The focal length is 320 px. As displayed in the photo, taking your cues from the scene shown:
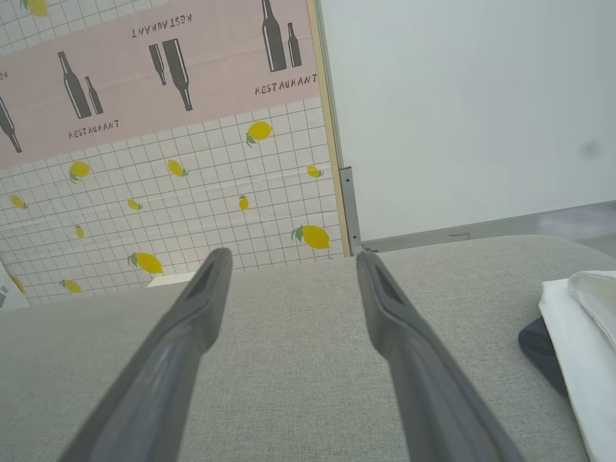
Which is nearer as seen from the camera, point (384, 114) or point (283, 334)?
point (283, 334)

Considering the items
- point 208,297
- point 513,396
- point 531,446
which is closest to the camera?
point 208,297

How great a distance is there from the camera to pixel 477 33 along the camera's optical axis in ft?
3.130

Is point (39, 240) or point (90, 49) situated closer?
point (90, 49)

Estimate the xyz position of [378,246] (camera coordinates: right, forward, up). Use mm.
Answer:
(265, 1212, -57)

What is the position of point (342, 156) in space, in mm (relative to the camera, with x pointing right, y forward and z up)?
(116, 1082, 252)

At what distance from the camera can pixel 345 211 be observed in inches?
39.53

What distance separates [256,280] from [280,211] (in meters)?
0.527

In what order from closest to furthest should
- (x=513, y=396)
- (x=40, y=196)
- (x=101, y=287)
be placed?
(x=513, y=396)
(x=40, y=196)
(x=101, y=287)

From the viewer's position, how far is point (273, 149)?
0.927 meters

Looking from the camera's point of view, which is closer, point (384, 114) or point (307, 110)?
point (307, 110)

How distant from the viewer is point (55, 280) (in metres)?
1.104

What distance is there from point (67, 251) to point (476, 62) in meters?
1.486

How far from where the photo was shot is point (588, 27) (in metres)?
0.950

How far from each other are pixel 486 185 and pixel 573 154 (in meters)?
0.288

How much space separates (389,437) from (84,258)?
1.198m

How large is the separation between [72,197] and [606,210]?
1846mm

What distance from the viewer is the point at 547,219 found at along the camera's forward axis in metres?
1.176

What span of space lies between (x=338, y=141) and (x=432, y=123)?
0.305 meters

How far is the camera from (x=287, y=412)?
259mm

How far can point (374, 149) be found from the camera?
1079 millimetres

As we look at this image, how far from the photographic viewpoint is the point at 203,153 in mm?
930

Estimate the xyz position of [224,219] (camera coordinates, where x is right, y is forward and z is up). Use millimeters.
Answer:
(-268, 1007, 36)
